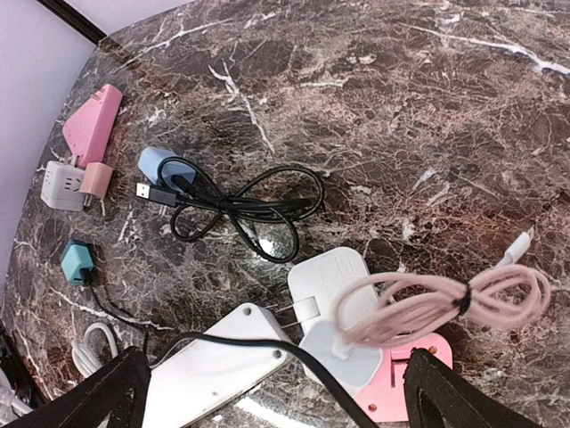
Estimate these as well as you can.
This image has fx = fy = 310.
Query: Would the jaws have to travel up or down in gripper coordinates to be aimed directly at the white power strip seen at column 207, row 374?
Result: Down
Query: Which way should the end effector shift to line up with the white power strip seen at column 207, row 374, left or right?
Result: Left
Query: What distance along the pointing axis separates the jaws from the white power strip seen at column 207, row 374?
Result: Roughly 6.2 centimetres
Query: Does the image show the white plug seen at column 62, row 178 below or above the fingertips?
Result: Above
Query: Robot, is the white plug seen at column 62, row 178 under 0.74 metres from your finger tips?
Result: Yes
